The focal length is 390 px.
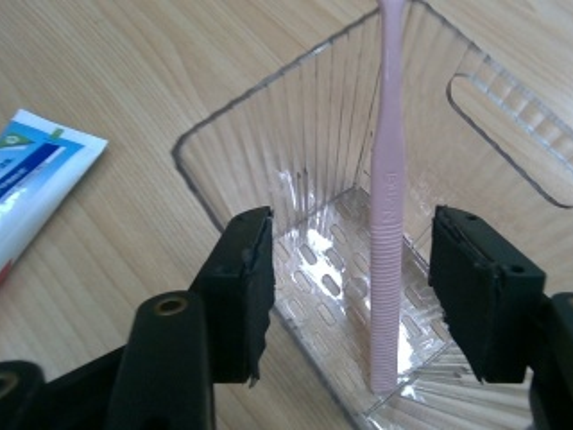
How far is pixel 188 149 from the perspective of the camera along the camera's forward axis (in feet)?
0.367

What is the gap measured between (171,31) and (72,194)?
130 millimetres

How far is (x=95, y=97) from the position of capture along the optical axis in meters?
0.255

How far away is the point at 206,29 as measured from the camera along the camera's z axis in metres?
0.274

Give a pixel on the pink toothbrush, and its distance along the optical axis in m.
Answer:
[389, 205], 0.134 m

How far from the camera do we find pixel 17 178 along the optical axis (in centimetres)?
21.1

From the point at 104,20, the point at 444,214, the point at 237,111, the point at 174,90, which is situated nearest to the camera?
the point at 444,214

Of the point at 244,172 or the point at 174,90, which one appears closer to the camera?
the point at 244,172

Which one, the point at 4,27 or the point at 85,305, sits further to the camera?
the point at 4,27

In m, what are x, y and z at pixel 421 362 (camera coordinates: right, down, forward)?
(0.065, 0.071, 0.182)

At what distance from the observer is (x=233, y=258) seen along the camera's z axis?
0.257 feet

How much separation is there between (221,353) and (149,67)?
236 millimetres

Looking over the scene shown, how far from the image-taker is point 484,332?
72mm

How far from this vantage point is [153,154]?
236 mm

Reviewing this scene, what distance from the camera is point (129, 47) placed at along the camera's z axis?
0.886 feet

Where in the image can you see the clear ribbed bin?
(516, 146)

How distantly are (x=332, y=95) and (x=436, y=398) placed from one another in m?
0.145

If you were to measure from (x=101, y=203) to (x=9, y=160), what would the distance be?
5.0 centimetres

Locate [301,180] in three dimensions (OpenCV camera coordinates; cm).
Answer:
(0.7, -1.6, 17.5)
